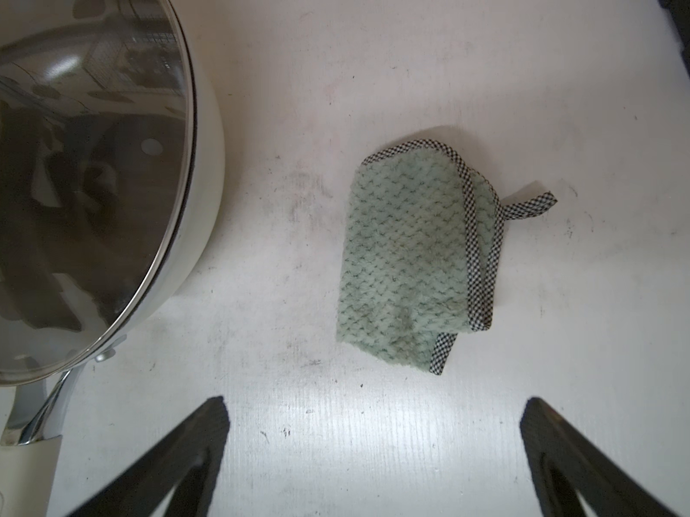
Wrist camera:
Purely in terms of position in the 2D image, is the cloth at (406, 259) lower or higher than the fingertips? Higher.
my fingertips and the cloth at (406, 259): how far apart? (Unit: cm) Approximately 12.4 cm.
